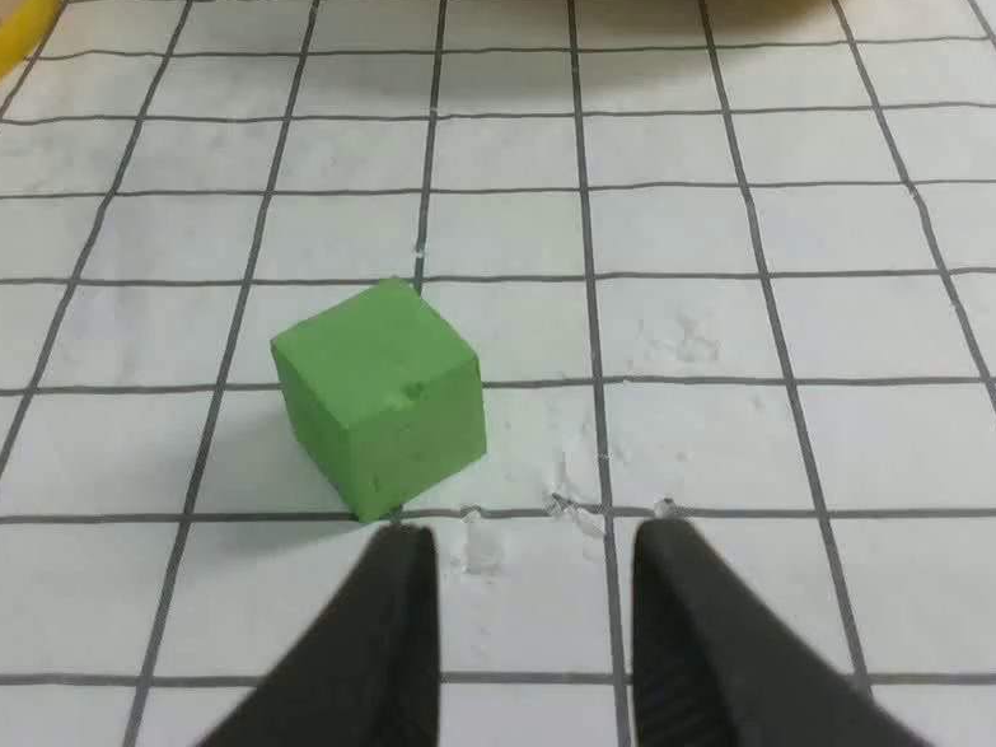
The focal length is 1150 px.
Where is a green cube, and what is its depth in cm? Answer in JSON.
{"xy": [380, 396], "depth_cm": 24.4}
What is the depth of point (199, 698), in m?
0.235
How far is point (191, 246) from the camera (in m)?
0.338
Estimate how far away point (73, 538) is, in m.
0.264
